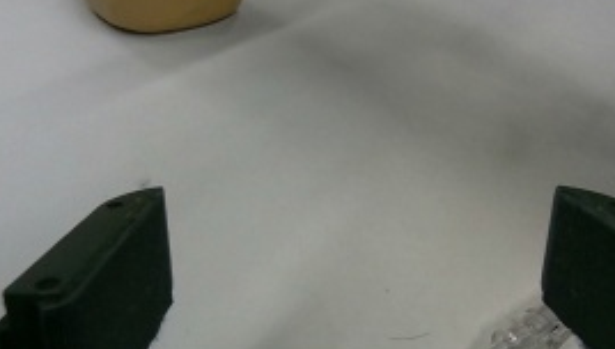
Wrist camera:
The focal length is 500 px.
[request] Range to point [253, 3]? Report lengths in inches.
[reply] 11 inches.
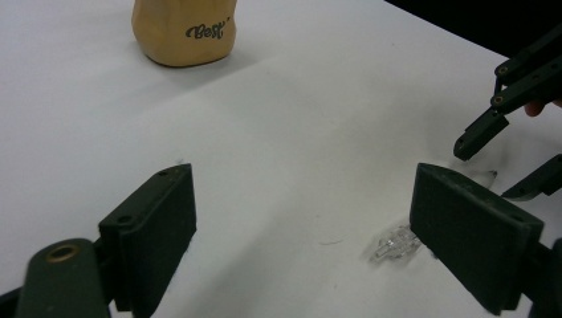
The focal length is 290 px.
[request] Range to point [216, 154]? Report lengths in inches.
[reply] 7 inches.
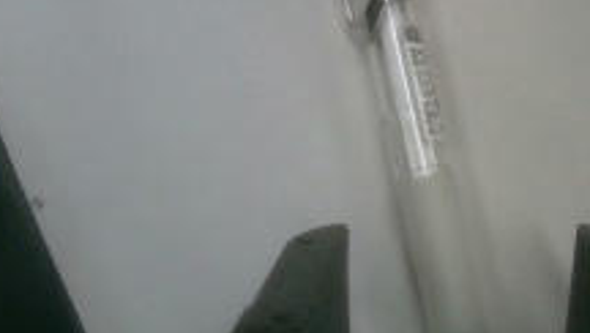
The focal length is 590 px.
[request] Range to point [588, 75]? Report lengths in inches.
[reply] 5 inches.
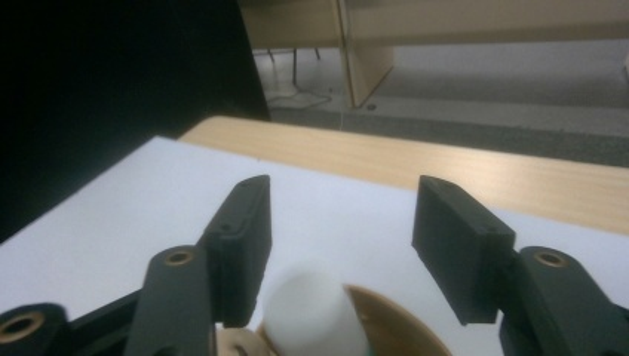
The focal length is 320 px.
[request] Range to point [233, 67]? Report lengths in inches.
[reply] 47 inches.
